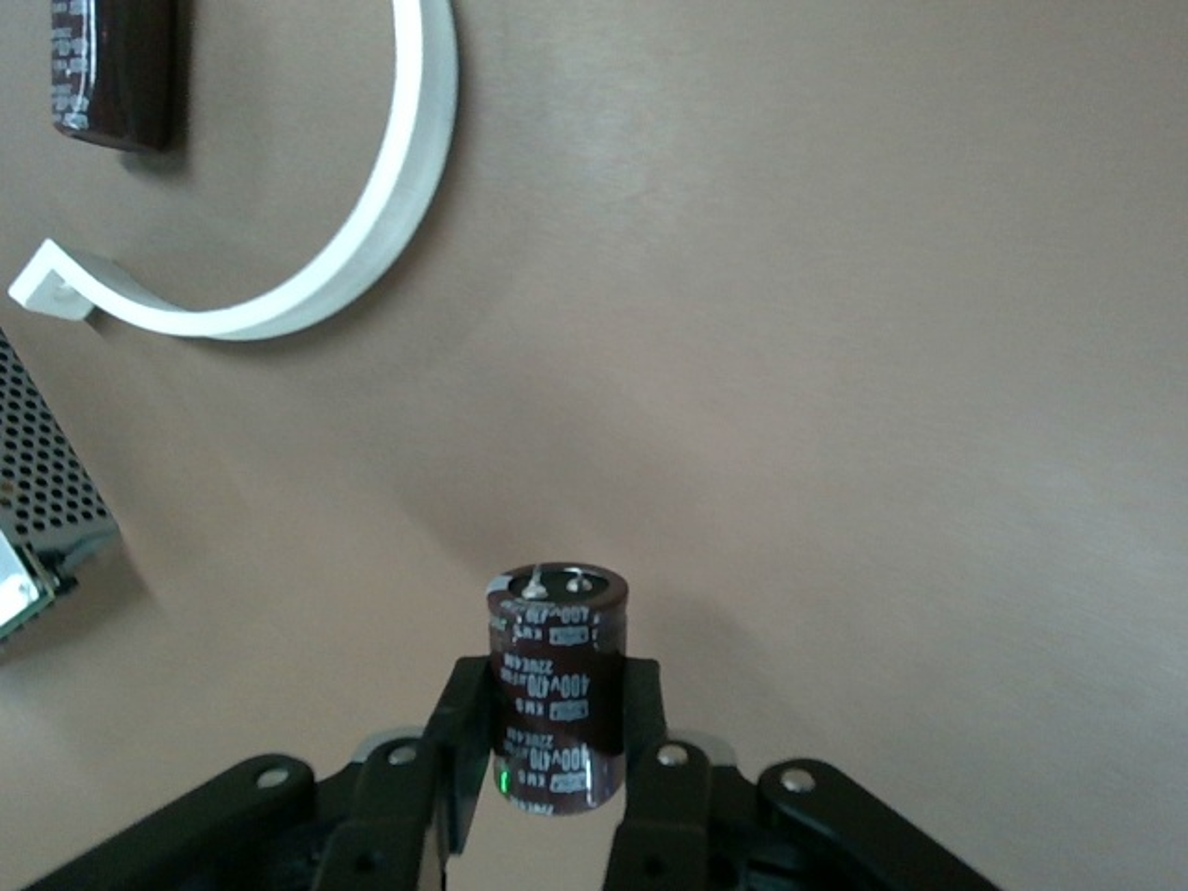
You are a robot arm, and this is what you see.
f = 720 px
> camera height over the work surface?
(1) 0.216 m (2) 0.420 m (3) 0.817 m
1
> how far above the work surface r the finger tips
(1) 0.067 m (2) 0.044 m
1
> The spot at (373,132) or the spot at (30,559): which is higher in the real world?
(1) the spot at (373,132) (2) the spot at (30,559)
2
